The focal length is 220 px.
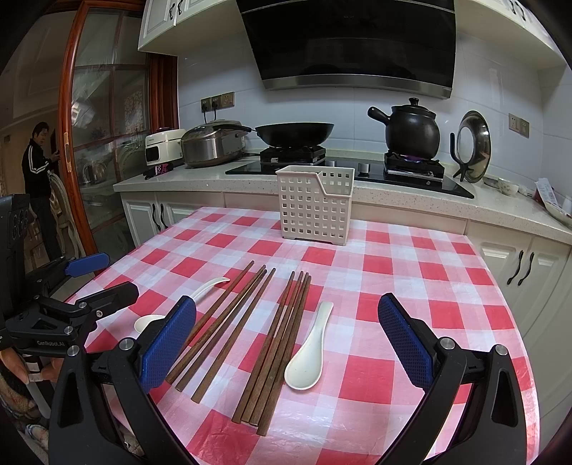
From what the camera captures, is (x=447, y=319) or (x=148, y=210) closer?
(x=447, y=319)

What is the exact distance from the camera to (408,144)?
60.7cm

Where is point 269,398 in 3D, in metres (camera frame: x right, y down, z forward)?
(-0.017, 0.159, 0.174)

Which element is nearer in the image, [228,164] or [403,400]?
[403,400]

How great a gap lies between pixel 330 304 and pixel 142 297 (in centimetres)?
30.8

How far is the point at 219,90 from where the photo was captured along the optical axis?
1.080 meters

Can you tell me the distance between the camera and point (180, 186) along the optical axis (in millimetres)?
716

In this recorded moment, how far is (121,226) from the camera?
1.189m

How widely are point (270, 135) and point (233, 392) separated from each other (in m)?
0.761

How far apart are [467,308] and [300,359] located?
0.270m

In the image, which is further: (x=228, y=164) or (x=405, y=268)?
(x=228, y=164)

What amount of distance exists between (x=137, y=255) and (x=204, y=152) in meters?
0.620

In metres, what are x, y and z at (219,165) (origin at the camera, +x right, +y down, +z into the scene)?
(-0.306, -0.319, 0.925)

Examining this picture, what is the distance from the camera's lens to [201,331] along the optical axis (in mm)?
256

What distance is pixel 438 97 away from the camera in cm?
68.6

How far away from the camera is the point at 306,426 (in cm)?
14.7

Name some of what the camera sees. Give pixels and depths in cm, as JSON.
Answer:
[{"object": "stove counter", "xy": [410, 197], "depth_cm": 46.5}]

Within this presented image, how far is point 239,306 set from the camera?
29.9 centimetres
